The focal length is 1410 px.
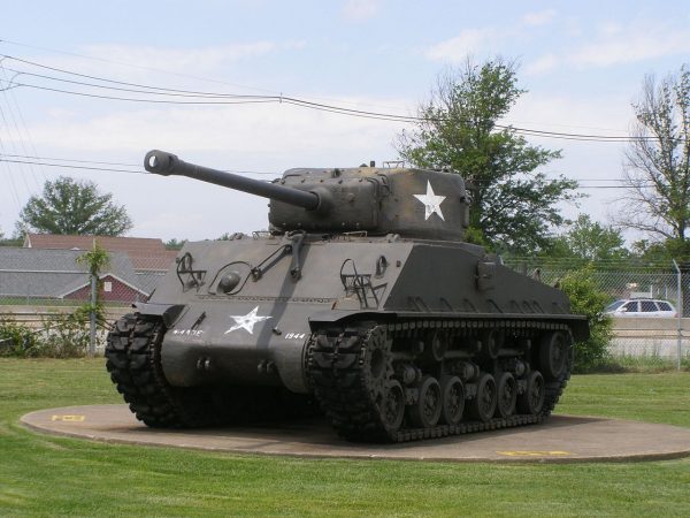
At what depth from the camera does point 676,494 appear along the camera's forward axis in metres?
12.1

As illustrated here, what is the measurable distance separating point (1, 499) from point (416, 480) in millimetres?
3657

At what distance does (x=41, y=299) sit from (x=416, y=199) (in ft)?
88.5

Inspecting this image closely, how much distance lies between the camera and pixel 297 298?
15.9m

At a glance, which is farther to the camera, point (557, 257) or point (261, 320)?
point (557, 257)

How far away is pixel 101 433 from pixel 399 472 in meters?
4.09

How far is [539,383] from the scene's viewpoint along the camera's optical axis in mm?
19812

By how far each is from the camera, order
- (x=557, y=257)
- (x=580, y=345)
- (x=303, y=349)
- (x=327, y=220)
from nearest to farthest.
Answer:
(x=303, y=349), (x=327, y=220), (x=580, y=345), (x=557, y=257)

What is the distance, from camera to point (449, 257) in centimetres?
1691

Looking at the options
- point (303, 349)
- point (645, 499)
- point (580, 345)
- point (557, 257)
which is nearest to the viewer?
point (645, 499)

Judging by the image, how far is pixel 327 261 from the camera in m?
16.3

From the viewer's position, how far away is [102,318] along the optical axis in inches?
1206

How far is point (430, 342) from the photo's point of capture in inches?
659

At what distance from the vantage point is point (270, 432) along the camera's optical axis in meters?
17.0

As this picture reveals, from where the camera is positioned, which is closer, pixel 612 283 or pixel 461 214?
pixel 461 214

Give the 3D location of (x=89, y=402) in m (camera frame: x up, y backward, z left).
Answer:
(-2.12, -20.83, 3.79)

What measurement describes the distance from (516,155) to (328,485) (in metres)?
32.8

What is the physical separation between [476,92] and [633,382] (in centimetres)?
1877

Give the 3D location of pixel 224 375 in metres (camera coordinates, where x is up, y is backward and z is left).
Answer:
(-1.32, -15.91, 1.36)

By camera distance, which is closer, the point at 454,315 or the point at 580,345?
the point at 454,315

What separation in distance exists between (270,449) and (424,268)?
9.74 feet

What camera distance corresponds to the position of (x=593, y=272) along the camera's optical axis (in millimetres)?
31219

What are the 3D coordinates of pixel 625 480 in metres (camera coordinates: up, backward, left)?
(-2.03, -12.90, -2.57)
